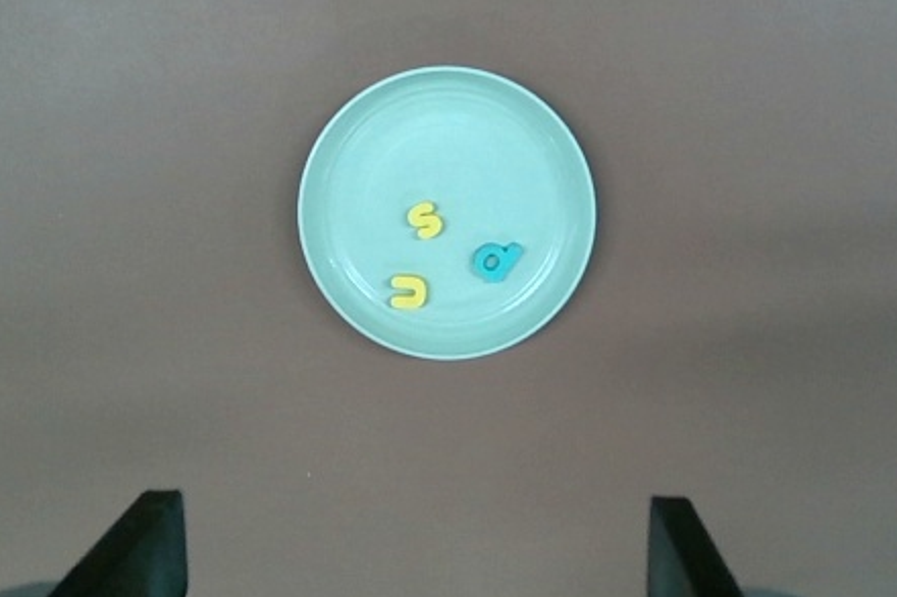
Question: Camera frame question: should the TCP go up or down to point at the blue plate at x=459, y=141?
Options: down | up
Answer: up

Question: From this vantage point, how far off is the blue plate?
Options: 33.2cm | 20.5cm | 53.8cm
Answer: 53.8cm

Question: Estimate the left/right move needed to align the gripper with the blue plate. Measure in cm.
Answer: 0.3cm right

